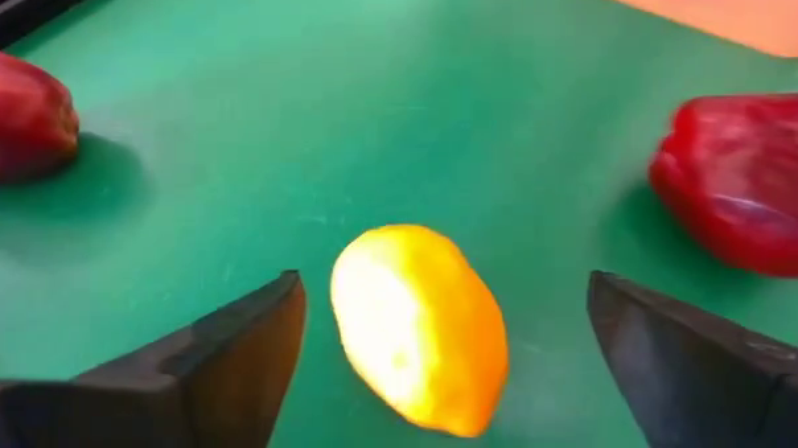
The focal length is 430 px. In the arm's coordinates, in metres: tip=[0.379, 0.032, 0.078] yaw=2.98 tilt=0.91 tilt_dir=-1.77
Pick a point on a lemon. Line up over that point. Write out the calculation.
Lemon: at (420, 321)
Going straight down, the gripper lands at: (442, 311)
Gap right in the picture ≈ -0.007 m
Gap up in the picture ≈ -0.003 m
Picture right, in the arm's axes = (cos(yaw), sin(yaw)) = (cos(2.98), sin(2.98)) = (-0.987, 0.161)
Picture up, in the arm's axes = (-sin(yaw), cos(yaw)) = (-0.161, -0.987)
Move = gap right · picture right + gap up · picture up = -0.007 · (-0.987, 0.161) + (-0.003) · (-0.161, -0.987) = (0.007, 0.002) m
Goal = tip + move = (0.379, 0.032) + (0.007, 0.002) = (0.386, 0.034) m
Length of the move = √(0.007² + 0.002²) = 0.007 m
Lined up already (within 0.02 m)? 0.007 < 0.02, so yes
